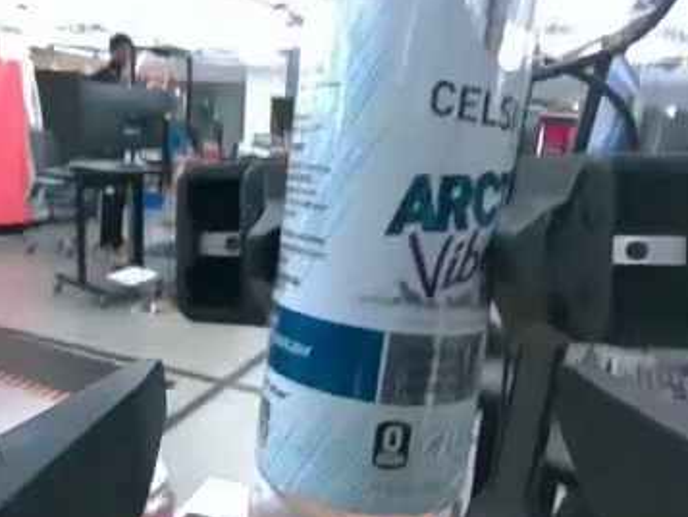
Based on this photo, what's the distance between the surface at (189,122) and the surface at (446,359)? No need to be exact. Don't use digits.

Five hundred eighty-eight centimetres

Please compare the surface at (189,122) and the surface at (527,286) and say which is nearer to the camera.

The surface at (527,286)

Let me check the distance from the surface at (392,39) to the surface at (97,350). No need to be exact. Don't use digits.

Three hundred sixty-four centimetres

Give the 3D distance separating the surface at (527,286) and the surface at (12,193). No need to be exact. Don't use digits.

Five hundred ninety-nine centimetres

